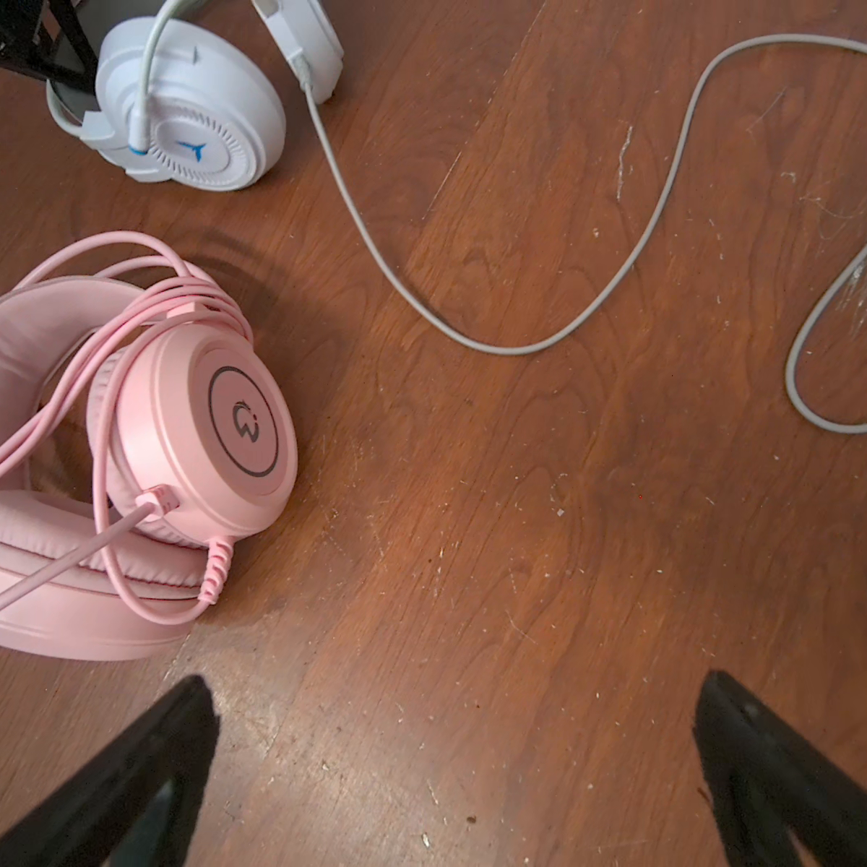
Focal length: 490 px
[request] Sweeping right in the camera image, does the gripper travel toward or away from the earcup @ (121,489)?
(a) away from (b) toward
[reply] (a)
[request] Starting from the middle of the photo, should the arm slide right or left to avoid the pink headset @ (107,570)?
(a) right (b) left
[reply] (a)
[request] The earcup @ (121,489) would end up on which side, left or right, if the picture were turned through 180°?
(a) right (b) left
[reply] (a)
